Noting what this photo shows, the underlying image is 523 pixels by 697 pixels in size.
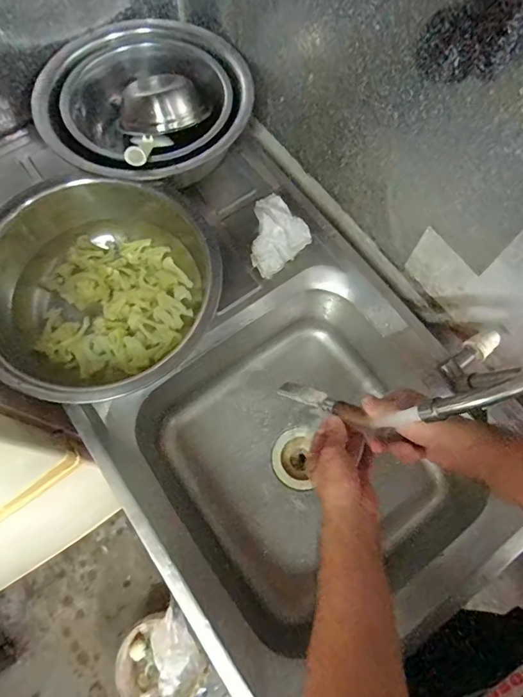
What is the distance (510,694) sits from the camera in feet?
1.065

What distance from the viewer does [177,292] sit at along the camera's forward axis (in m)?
0.660

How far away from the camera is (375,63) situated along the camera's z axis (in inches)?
19.87

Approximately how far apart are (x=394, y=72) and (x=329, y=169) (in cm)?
21.9

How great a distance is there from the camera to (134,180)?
624mm

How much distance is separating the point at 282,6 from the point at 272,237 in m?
0.303

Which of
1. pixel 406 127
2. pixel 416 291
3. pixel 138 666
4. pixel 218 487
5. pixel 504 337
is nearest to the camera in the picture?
pixel 406 127

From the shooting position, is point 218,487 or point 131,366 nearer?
point 131,366

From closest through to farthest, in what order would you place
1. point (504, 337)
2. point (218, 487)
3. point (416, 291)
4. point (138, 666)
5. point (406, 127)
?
point (406, 127)
point (504, 337)
point (416, 291)
point (218, 487)
point (138, 666)

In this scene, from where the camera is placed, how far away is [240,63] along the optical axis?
28.43 inches

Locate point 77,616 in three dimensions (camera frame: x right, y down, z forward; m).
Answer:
(-0.529, 0.773, 1.250)

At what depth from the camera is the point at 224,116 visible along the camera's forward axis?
2.252ft

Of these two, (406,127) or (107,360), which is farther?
(107,360)

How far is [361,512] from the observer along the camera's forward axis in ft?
1.481

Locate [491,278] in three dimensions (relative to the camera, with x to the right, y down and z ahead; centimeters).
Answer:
(28.4, -8.6, 53.5)

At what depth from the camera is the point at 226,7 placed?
2.266 feet

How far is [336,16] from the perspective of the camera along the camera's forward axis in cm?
51.5

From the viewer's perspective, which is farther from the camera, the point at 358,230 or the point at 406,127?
the point at 358,230

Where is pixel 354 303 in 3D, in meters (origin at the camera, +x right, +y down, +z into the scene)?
(0.152, -0.073, 0.708)

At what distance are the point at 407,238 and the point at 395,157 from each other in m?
0.118

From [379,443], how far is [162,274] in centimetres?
40.1

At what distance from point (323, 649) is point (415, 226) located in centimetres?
51.0

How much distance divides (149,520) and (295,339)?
411 mm
